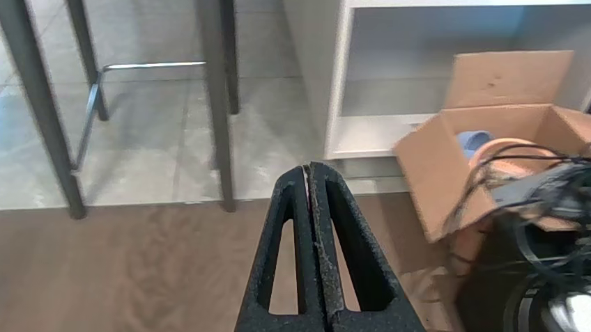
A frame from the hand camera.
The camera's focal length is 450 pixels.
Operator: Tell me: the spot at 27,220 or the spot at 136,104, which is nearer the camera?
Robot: The spot at 27,220.
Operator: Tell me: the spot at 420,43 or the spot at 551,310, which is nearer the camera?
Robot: The spot at 551,310.
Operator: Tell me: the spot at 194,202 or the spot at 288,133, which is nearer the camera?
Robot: The spot at 194,202.
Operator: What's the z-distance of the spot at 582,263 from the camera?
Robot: 604 millimeters.
